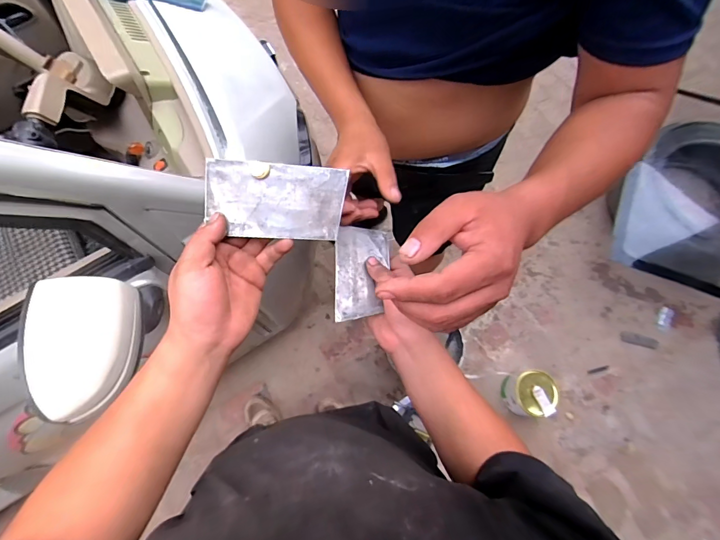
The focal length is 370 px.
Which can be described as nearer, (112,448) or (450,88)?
(112,448)

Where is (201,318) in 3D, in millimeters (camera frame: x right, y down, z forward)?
(-140, 43, 329)

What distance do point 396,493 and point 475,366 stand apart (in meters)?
1.234

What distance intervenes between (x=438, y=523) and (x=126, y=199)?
506mm

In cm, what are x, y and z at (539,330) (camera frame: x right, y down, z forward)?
(68.9, 23.2, 142.9)

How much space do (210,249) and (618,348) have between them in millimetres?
1662

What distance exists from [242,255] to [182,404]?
0.151 m

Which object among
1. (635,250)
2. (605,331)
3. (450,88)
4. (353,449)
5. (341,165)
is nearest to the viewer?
(353,449)

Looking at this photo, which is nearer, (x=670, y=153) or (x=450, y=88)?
(x=450, y=88)

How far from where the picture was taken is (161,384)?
329 mm

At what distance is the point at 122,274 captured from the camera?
58.1 cm

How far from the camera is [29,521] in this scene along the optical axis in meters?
0.299

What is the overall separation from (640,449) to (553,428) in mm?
283

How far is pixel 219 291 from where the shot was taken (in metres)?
0.340

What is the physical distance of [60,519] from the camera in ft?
0.992

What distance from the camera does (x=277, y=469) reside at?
36.0 centimetres

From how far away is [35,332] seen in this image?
1.447 feet

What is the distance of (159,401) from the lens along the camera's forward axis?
327 millimetres

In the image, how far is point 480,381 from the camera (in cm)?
144.4

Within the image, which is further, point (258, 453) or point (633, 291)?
point (633, 291)

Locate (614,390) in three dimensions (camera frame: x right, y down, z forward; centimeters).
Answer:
(92.2, 43.5, 134.5)

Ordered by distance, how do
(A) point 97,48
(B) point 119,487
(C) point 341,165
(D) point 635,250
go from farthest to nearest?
(D) point 635,250
(A) point 97,48
(C) point 341,165
(B) point 119,487

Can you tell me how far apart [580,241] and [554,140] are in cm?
136.3
